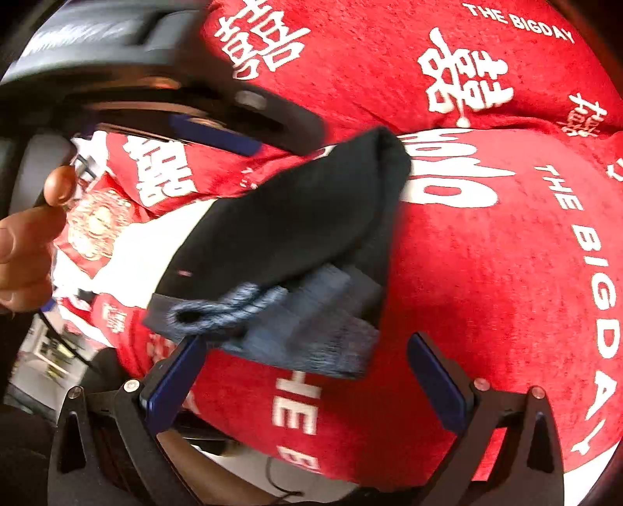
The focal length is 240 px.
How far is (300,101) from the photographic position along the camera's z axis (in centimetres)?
39.8

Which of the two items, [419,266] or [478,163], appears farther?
[478,163]

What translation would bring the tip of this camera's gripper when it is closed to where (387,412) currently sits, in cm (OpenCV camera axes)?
(5.3, 6.2, 0.2)

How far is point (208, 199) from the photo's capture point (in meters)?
0.596

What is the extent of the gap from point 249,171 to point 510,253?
0.589m

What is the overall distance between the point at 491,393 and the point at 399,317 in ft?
0.348

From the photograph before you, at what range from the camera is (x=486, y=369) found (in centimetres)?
10.7

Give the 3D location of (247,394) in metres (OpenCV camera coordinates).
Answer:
(-0.056, 0.122, 0.196)

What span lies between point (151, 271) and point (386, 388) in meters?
0.536

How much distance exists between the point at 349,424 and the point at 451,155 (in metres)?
0.338

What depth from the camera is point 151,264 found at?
0.495m

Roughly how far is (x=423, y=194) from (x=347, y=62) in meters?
0.317

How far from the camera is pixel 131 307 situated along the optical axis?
429 millimetres

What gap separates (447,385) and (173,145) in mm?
810

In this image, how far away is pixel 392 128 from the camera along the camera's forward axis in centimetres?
39.2

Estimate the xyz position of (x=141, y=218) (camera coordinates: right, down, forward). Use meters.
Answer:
(-0.664, -0.188, 0.779)

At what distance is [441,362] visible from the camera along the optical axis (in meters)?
0.080

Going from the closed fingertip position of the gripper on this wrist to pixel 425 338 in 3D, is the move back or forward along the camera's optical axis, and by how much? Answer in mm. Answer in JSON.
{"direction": "back", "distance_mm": 31}

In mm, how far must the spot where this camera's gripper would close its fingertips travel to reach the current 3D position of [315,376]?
67

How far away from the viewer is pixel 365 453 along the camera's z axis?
0.414ft

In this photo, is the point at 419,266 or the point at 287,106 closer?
the point at 287,106

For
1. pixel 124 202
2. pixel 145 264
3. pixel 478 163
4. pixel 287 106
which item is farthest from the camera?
pixel 124 202

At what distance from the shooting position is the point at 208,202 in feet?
1.909

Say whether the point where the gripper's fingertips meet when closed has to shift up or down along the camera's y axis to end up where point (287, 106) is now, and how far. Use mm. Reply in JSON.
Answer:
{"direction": "up", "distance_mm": 92}

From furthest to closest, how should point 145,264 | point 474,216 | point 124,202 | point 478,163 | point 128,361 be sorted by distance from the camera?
point 124,202
point 145,264
point 128,361
point 478,163
point 474,216

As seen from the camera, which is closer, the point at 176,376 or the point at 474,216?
the point at 176,376

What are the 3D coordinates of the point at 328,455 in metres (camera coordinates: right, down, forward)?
(0.017, 0.149, 0.142)
